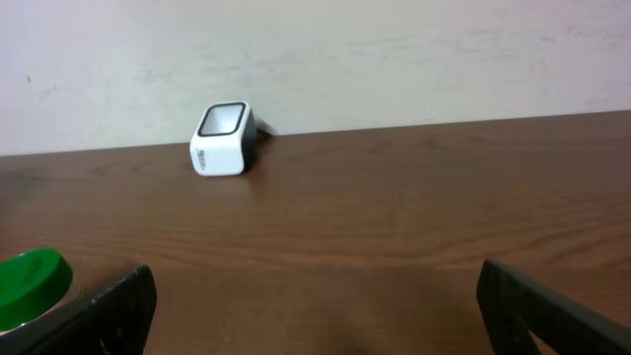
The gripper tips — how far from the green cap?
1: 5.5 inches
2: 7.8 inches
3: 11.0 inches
3

